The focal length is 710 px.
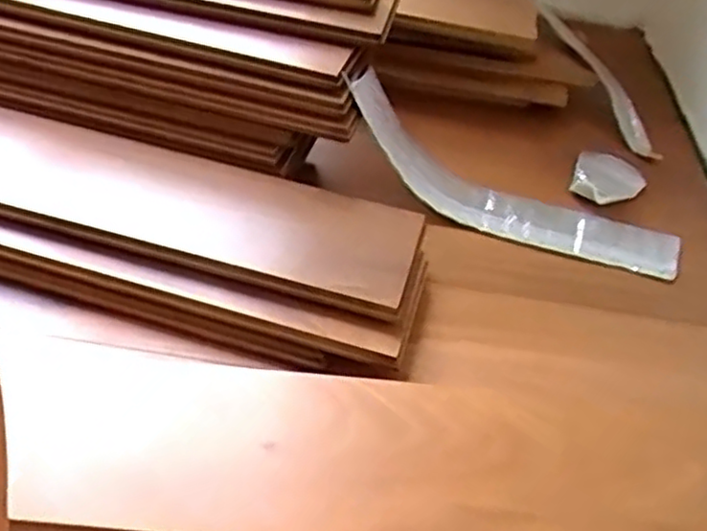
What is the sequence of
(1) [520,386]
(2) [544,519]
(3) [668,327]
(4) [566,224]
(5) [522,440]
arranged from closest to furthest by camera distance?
(2) [544,519] → (5) [522,440] → (1) [520,386] → (3) [668,327] → (4) [566,224]

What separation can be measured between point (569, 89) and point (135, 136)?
504mm

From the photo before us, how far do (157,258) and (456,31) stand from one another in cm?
46.7

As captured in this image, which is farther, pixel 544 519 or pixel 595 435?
pixel 595 435

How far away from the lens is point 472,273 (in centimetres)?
69.4

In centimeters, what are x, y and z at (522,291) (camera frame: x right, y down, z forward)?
(16.1, 2.5, 67.9)

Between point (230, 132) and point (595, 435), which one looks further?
point (230, 132)

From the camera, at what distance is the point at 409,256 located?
605 mm

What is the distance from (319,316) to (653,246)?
356mm

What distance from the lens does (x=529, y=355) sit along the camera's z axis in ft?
1.97

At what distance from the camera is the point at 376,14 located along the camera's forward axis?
72.3cm

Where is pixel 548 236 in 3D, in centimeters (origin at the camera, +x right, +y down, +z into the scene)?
(19.7, -2.9, 71.9)

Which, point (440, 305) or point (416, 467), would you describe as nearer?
point (416, 467)

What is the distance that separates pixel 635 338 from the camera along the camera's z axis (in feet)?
2.03

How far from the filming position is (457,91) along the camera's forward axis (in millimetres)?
921

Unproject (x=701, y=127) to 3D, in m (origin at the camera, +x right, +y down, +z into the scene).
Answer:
(0.485, -0.191, 0.992)

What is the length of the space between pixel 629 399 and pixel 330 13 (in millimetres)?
452

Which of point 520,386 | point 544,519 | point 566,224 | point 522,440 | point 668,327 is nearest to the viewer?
point 544,519

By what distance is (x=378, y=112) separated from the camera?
2.319 feet

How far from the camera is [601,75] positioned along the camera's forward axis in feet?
2.92

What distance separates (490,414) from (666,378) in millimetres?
156

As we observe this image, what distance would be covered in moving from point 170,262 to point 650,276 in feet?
1.48

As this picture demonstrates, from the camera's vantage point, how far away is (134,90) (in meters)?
0.70
